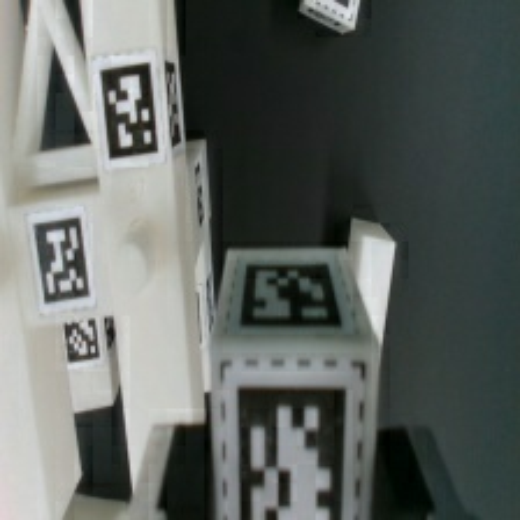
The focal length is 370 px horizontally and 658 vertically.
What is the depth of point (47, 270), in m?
0.158
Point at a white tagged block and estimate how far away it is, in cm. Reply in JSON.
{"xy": [370, 256], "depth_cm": 23.3}
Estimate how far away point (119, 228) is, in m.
0.154
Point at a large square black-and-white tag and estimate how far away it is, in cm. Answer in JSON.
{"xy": [61, 240], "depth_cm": 15.6}
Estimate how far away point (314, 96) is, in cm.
24.7
